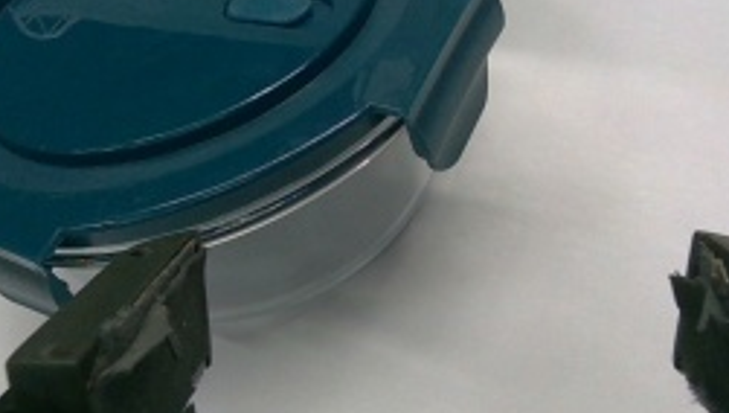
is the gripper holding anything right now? No, the fingers are spread apart with nothing gripped between them, though the left one overlaps the container's edge in view and I can't tell if it's touching.
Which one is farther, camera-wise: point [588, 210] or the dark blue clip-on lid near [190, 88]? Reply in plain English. Depth comparison of point [588, 210] and the dark blue clip-on lid near [190, 88]: the farther is point [588, 210].
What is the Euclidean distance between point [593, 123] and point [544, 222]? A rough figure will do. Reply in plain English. The distance of point [593, 123] from point [544, 222] is about 4 cm.
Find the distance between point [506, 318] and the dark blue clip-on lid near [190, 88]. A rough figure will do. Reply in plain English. distance from point [506, 318] to the dark blue clip-on lid near [190, 88] is roughly 10 cm
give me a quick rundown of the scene A round clear container with a dark teal-blue clip-on lid sits on a plain white surface, partly cut off at the top left. Two dark, worn gripper fingers come in from the lower left and the right edge. The surface between the container and the right finger is empty.
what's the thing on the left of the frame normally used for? It's normally used for storing food with the lid clipped shut.
